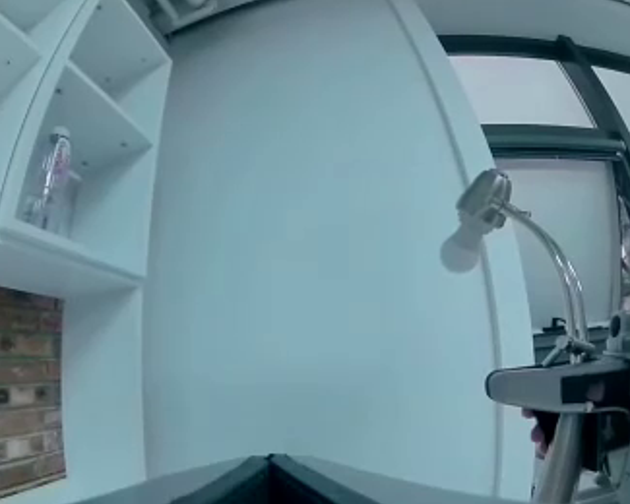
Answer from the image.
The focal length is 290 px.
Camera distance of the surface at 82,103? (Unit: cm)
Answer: 41.7
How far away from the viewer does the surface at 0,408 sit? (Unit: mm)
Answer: 322
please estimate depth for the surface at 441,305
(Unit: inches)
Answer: 28.2
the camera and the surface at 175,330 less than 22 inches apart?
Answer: no
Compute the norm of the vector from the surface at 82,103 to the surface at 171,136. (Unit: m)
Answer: 0.648
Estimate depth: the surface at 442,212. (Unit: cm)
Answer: 79.2
